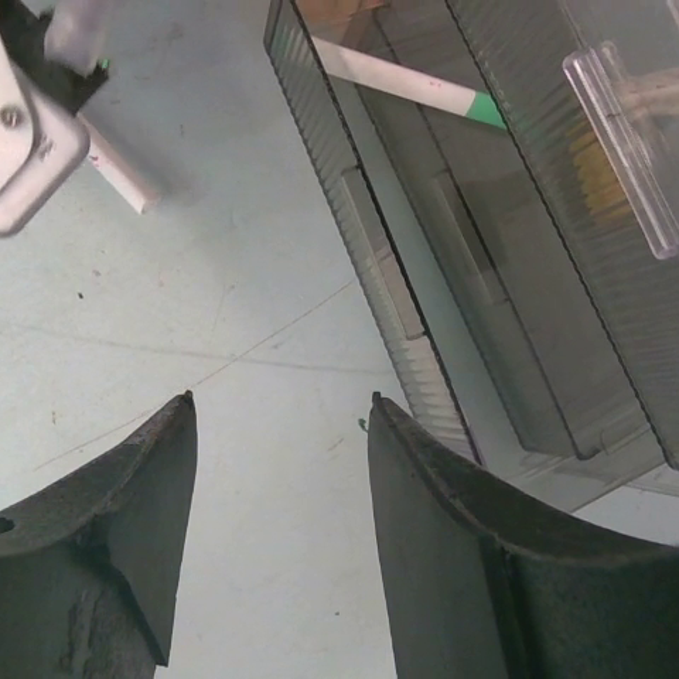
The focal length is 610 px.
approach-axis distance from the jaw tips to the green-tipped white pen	18.7 centimetres
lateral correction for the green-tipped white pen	Right
